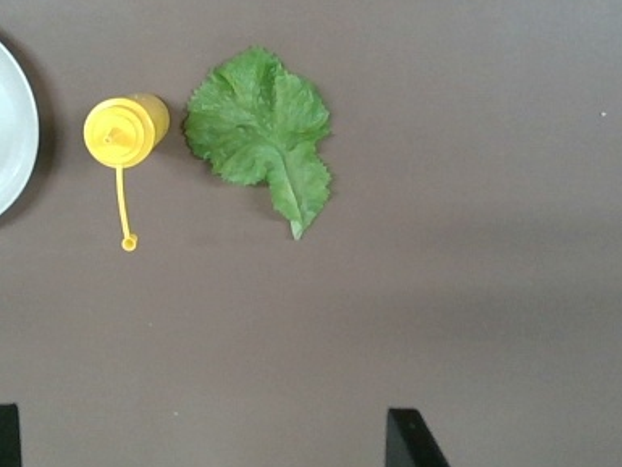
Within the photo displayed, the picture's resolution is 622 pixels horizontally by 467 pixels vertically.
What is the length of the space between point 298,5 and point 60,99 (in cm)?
22.5

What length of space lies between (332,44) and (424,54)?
0.266 feet

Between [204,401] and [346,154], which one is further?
[204,401]

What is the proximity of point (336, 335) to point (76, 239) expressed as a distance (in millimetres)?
262

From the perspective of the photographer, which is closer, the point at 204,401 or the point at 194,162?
the point at 194,162

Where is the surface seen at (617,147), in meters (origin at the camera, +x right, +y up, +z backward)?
(0.274, 0.078, -0.585)

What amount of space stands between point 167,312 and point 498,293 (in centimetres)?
31.3

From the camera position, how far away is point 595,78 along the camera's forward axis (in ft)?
1.861

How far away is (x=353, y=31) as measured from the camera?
0.539 meters

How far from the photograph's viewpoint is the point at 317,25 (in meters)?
0.535

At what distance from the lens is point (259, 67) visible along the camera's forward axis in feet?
1.729

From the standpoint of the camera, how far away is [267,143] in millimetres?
543

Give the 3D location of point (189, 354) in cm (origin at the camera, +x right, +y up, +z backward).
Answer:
(-11.8, -11.7, -60.4)

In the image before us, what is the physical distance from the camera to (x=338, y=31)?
53.8 centimetres

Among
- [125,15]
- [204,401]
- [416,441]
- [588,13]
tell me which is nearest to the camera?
[416,441]

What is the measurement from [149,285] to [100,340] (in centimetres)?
7.4

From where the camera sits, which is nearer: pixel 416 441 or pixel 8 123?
pixel 416 441

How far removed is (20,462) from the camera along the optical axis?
148 mm

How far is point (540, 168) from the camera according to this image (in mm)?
584

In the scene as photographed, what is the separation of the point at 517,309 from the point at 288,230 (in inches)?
9.11

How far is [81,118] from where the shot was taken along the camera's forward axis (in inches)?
21.18

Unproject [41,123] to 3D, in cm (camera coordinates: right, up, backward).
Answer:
(-24.2, 9.9, -53.6)

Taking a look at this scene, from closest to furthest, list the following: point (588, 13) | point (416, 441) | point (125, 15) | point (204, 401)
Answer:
point (416, 441)
point (125, 15)
point (588, 13)
point (204, 401)
